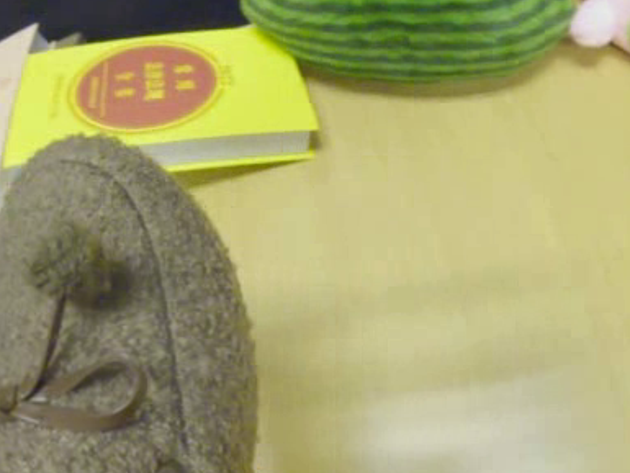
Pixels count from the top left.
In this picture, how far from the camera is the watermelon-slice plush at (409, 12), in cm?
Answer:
~38.4 centimeters
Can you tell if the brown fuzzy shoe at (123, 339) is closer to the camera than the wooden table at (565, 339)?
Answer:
Yep
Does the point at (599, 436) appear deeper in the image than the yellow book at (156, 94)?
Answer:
Nope
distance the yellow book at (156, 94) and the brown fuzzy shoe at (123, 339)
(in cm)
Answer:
~37.0 centimeters
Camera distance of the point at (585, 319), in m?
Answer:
~0.328 meters
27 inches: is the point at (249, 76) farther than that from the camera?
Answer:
Nope
